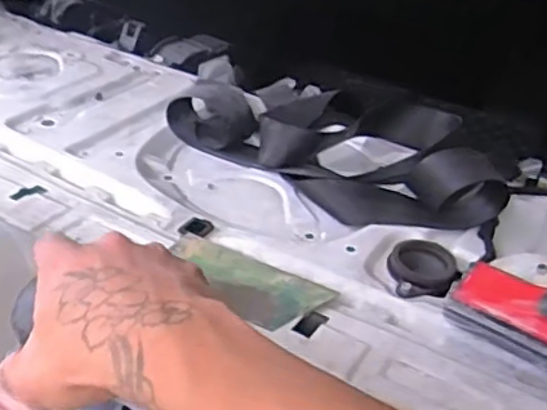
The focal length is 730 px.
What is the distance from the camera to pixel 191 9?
6.628 ft

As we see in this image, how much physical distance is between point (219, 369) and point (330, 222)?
41.2 cm

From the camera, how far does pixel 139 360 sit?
11.70 inches

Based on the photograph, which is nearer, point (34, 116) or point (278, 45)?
point (34, 116)

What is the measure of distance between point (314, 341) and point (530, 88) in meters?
1.637

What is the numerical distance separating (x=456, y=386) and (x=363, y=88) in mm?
1420

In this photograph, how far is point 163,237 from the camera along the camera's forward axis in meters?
0.635

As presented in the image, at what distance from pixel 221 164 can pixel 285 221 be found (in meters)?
0.116

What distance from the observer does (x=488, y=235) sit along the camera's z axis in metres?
0.657

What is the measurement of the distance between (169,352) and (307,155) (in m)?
0.488

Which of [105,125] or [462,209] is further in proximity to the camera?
[105,125]

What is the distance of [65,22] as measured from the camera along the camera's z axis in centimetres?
108.7

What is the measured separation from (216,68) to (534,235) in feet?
1.673

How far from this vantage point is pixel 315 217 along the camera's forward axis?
0.694 meters

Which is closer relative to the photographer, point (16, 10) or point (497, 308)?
point (497, 308)

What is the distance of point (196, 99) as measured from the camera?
2.727ft

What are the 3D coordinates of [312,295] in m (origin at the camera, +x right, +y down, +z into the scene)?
(0.031, 0.073, 0.578)

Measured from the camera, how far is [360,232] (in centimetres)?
65.9

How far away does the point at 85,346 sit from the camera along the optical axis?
0.322m

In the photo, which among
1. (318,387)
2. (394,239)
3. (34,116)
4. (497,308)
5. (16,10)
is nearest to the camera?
(318,387)

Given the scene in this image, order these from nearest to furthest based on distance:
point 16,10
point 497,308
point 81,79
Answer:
point 497,308 → point 81,79 → point 16,10

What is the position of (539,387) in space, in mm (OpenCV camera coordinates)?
(192, 131, 517)

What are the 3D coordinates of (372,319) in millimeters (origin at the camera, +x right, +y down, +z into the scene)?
(77, 90, 567)
